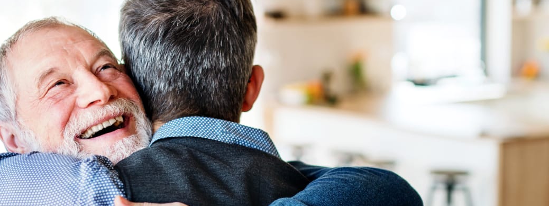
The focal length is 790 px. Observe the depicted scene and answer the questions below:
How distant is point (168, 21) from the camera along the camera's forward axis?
1.21 metres

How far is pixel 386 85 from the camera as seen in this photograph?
7.03 meters

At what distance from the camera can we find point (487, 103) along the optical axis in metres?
6.96

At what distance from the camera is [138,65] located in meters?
1.26

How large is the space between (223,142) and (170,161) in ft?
0.32

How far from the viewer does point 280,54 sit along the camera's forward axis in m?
6.36

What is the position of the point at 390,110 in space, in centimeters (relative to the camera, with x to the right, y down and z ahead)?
(83, 6, 569)

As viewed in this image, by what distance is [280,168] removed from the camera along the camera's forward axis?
1.25m

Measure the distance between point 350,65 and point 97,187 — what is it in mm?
5849

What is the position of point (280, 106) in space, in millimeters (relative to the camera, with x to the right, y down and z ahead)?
(44, 30, 6237)

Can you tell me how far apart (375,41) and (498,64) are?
58.4 inches

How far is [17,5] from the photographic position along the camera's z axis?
17.4 feet

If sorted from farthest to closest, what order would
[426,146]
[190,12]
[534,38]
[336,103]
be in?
1. [534,38]
2. [336,103]
3. [426,146]
4. [190,12]

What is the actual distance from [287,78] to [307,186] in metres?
5.21

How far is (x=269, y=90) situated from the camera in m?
6.38

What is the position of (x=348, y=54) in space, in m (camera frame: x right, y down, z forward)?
(0.63, -0.41, 6.78)

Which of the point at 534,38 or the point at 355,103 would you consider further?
the point at 534,38

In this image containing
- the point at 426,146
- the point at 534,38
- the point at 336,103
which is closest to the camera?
the point at 426,146

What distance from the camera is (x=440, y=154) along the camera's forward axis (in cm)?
489

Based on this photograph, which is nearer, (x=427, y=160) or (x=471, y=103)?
(x=427, y=160)

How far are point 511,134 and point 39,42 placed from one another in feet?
12.1

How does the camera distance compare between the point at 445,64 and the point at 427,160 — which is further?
the point at 445,64

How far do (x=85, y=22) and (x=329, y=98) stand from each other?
1.92 meters
